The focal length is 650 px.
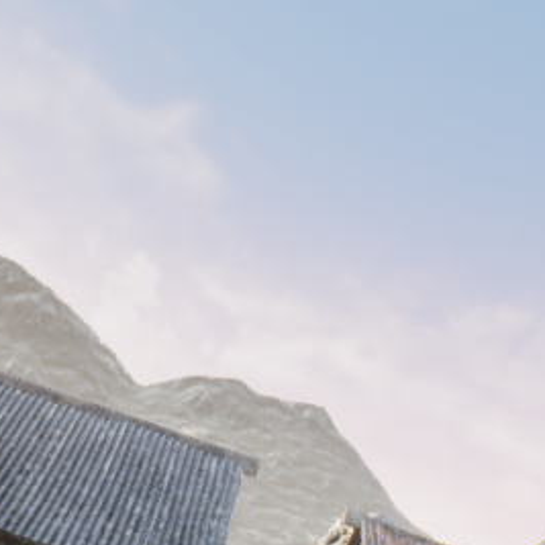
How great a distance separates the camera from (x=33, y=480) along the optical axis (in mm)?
12789

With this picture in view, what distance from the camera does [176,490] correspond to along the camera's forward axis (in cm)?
1388

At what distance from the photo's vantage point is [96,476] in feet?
44.1

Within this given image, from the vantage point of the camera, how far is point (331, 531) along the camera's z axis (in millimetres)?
24944
